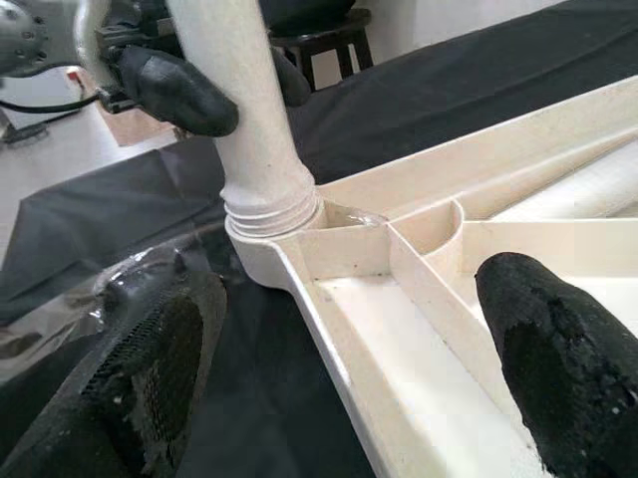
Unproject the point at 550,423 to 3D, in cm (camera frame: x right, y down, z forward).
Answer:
(4.1, 3.4, 7.0)

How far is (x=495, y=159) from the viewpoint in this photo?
27.0 centimetres

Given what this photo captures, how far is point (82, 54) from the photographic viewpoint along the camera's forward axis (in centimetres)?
21.3

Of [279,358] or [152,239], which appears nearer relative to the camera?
[279,358]

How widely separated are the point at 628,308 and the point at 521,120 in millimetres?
133

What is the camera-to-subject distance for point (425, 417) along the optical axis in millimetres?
176

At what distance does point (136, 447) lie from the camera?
0.204ft

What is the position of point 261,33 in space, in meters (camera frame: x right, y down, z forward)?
(-0.027, -0.096, 0.192)

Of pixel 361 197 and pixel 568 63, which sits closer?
pixel 361 197

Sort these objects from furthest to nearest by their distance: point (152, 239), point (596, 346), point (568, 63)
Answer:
point (568, 63)
point (152, 239)
point (596, 346)

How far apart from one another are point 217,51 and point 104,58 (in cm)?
7.1

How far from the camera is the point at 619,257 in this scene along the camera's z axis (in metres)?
0.208

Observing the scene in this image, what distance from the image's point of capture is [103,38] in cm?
20.6

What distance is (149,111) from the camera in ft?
0.638

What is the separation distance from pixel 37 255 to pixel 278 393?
11.52 inches

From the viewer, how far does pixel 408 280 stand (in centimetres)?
22.6

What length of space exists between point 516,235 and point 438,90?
0.310 metres

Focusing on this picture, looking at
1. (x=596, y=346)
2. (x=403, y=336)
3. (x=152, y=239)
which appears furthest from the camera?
(x=152, y=239)

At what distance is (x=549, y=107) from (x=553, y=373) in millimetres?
257

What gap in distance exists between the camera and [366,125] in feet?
1.427

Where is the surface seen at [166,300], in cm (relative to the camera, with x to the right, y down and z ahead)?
(-2.9, 1.3, 7.7)

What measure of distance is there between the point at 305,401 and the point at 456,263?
0.113 metres

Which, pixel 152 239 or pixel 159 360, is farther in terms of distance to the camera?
pixel 152 239
